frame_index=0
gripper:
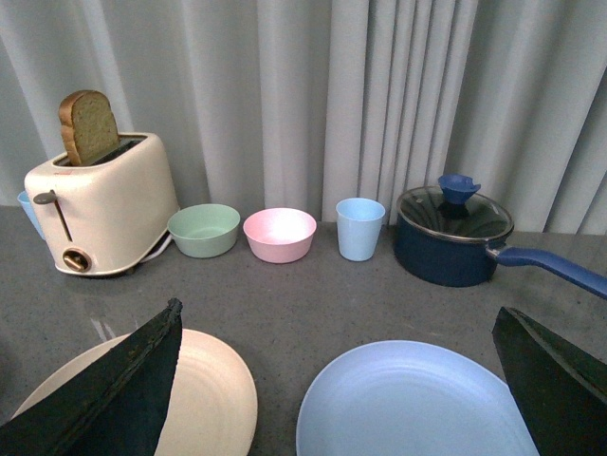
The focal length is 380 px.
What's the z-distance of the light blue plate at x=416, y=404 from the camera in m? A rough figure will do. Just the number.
0.38
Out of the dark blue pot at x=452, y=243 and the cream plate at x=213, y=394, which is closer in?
cream plate
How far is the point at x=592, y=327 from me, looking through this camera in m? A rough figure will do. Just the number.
0.48
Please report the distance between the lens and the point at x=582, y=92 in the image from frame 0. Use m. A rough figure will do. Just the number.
0.55
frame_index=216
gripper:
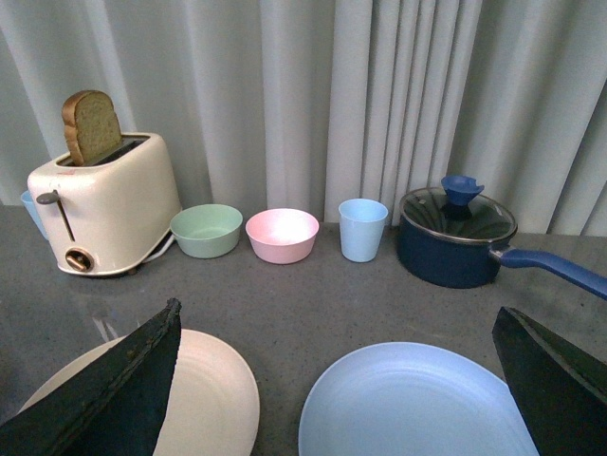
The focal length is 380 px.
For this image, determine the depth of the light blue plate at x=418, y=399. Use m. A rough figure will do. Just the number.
0.38
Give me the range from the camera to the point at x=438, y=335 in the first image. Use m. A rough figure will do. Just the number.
0.47
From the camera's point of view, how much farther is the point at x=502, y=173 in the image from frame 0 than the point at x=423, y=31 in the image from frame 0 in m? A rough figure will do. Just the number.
0.12
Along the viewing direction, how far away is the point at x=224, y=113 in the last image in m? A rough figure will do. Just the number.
0.63
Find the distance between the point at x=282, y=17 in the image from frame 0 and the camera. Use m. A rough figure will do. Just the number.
0.53
